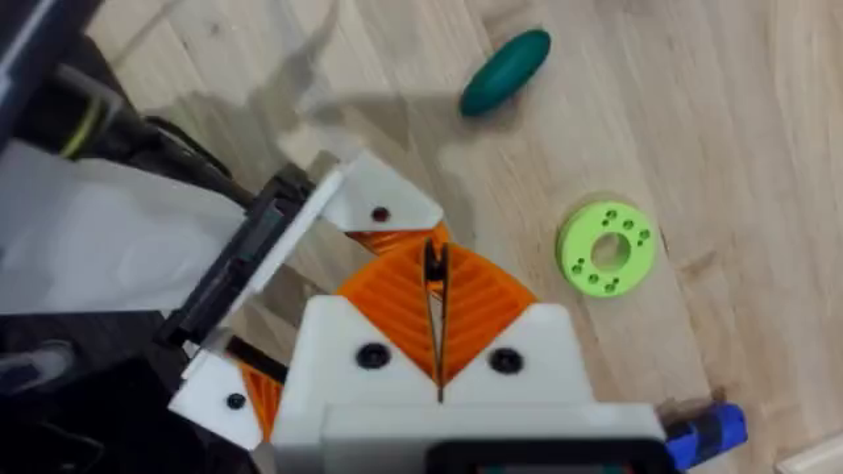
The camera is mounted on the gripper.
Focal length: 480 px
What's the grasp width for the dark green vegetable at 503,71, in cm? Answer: 3.5 centimetres or so.
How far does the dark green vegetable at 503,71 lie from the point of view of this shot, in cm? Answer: That's 38.0 centimetres.
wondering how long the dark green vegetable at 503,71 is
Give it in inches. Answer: 3.6 inches.
